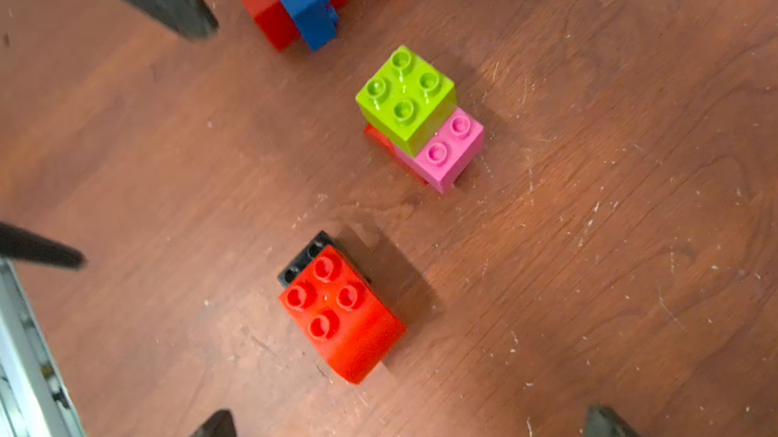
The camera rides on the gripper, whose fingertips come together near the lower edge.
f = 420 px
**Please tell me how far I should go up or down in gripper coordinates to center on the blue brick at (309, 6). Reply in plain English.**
You'd move 0.071 metres up.

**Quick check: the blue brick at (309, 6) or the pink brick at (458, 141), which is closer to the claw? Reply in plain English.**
That would be the pink brick.

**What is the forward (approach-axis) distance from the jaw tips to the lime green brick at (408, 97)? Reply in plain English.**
0.112 metres.

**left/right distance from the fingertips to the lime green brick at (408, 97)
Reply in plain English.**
0.004 metres left, roughly.

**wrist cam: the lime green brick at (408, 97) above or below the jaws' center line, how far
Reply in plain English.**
Should be 0.044 metres up.

